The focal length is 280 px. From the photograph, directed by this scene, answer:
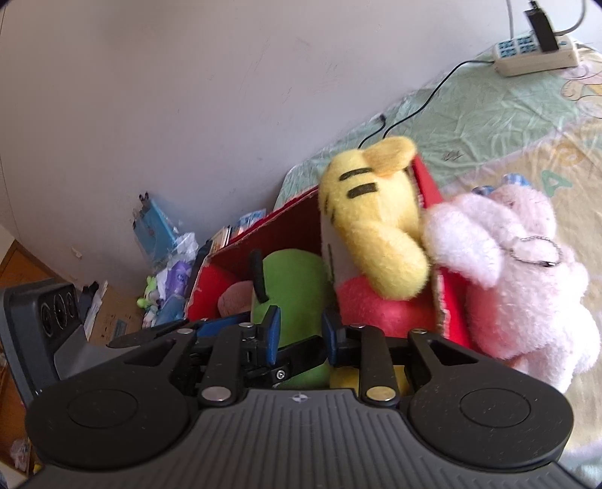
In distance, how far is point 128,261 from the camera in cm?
127.6

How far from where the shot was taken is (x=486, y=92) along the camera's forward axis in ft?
1.108

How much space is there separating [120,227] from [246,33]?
97.9 cm

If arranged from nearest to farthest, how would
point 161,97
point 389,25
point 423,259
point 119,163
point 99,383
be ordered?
point 99,383 → point 423,259 → point 389,25 → point 161,97 → point 119,163

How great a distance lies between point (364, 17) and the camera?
0.402m

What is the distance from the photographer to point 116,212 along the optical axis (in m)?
0.974

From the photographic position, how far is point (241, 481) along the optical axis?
3.3 cm

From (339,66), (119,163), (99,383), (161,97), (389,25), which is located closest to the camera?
(99,383)

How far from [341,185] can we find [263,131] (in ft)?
1.834

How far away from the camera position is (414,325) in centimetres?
12.9

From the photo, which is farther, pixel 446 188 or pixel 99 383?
pixel 446 188

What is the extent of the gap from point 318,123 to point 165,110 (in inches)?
15.93

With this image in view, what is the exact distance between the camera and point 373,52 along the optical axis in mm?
457

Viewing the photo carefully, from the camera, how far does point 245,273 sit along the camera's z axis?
0.378m

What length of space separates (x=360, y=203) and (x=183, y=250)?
0.868 m

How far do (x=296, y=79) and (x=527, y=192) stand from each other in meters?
0.520

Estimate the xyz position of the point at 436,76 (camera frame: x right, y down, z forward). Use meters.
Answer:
(0.284, -0.352, 0.463)

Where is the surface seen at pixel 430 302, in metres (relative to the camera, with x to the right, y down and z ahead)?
(0.066, 0.030, 0.131)

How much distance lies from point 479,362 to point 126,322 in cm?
138.2

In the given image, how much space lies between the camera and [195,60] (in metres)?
0.508

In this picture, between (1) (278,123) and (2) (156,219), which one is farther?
(2) (156,219)

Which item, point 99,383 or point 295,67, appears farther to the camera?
point 295,67

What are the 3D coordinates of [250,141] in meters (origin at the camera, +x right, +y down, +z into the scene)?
(-0.129, -0.260, 0.673)
